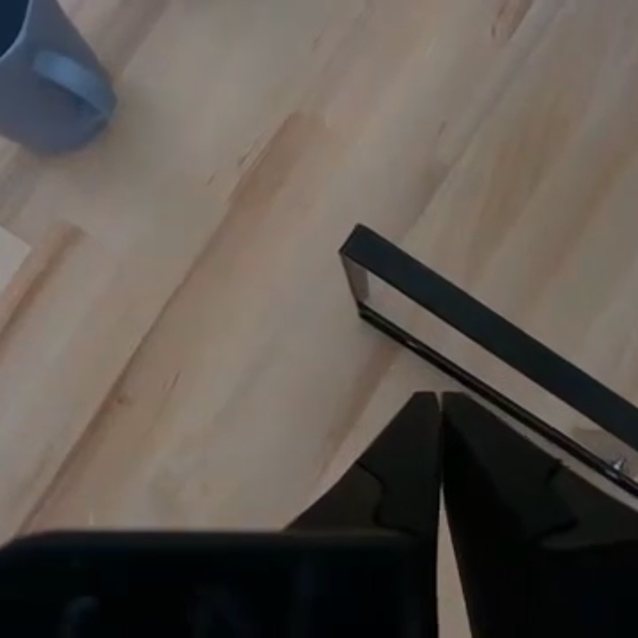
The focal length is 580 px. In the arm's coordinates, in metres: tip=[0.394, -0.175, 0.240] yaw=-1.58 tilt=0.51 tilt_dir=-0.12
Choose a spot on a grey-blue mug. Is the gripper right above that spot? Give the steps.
Grey-blue mug: at (41, 80)
Going straight down, the gripper lands at: (381, 416)
Gap right in the picture: about -0.178 m
Gap up in the picture: about 0.170 m
Picture right, in the arm's axes = (cos(yaw), sin(yaw)) = (cos(-1.58), sin(-1.58)) = (-0.009, -1.000)
Picture up, in the arm's axes = (-sin(yaw), cos(yaw)) = (1.000, -0.009)
Move = gap right * picture right + gap up * picture up = -0.178 * (-0.009, -1.000) + 0.170 * (1.000, -0.009) = (0.172, 0.176) m
Goal = tip + move = (0.394, -0.175) + (0.172, 0.176) = (0.566, 0.001) m
Length of the move = sqrt(0.172^2 + 0.176^2) = 0.246 m
Lined up (within 0.02 m)? 0.246 >= 0.02, so no
